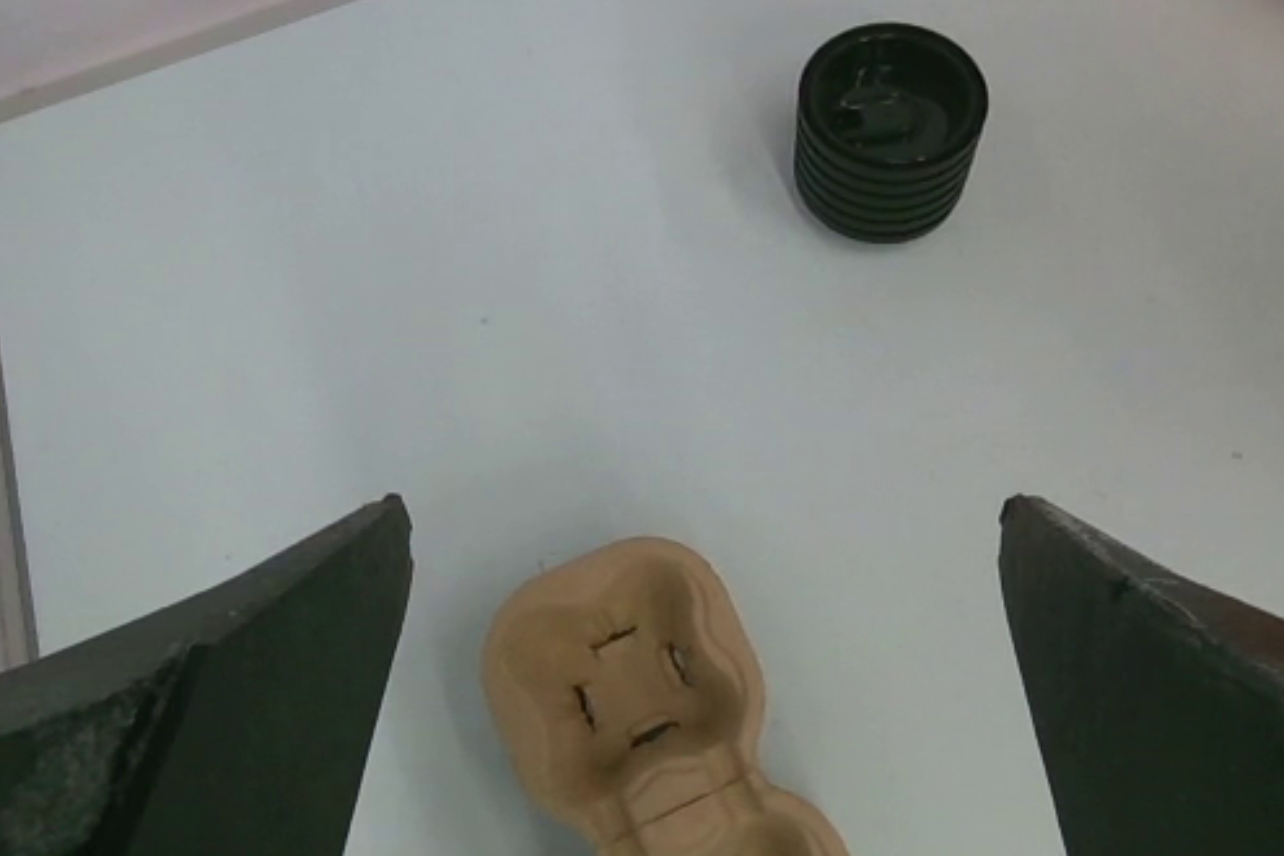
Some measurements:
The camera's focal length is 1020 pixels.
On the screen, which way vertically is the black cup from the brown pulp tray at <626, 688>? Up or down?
up
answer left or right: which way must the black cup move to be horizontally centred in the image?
left
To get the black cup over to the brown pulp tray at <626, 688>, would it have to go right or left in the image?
left
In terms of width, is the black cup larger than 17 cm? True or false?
False.
